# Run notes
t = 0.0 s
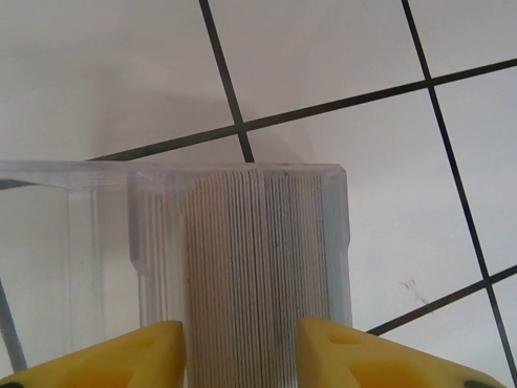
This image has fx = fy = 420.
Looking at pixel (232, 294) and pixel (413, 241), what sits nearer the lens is pixel (232, 294).
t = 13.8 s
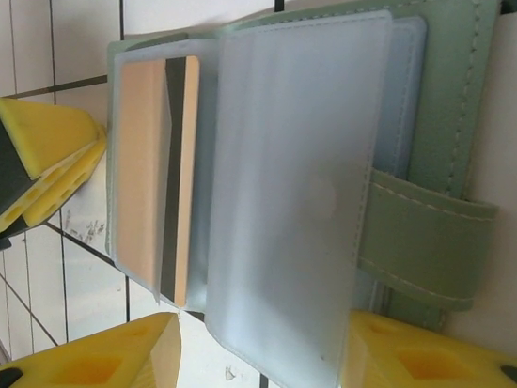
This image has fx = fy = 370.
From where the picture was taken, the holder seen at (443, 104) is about 3.0 inches away.
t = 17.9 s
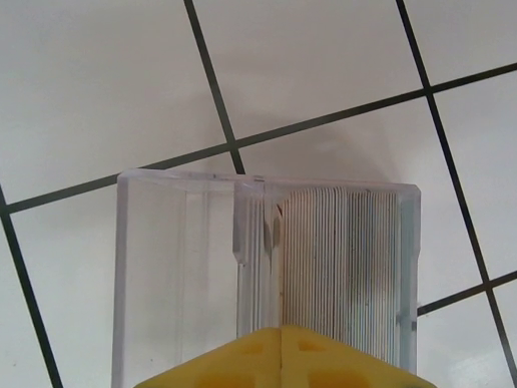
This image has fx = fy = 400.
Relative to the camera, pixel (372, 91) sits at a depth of 7.5 inches.
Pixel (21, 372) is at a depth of 6.5 inches.
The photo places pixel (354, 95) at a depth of 7.4 inches.
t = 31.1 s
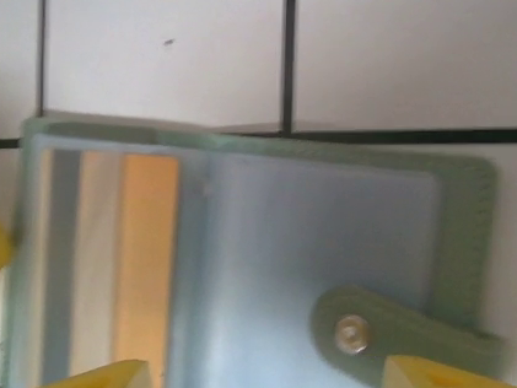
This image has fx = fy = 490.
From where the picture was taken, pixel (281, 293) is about 5.4 inches away.
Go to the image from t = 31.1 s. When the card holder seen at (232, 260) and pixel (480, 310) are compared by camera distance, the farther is the card holder seen at (232, 260).
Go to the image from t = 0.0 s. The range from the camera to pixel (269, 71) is 6.9 inches.
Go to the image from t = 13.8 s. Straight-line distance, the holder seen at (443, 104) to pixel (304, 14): 1.7 inches.
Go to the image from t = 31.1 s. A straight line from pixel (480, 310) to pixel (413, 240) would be 0.9 inches long.
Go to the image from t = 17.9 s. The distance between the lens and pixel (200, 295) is 6.7 inches.
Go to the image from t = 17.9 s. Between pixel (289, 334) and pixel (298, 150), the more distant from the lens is pixel (298, 150).
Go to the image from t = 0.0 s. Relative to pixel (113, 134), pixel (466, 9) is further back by 2.5 inches.
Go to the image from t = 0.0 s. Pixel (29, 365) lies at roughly 5.4 inches from the camera.
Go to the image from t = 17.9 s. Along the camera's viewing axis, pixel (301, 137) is 7.2 inches out.
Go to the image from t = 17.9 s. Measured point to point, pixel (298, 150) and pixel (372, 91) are 1.9 inches apart.
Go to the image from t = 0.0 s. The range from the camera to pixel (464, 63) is 8.4 inches.
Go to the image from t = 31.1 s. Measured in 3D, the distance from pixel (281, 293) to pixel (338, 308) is 0.6 inches.
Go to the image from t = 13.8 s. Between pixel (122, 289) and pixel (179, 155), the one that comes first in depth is pixel (179, 155).
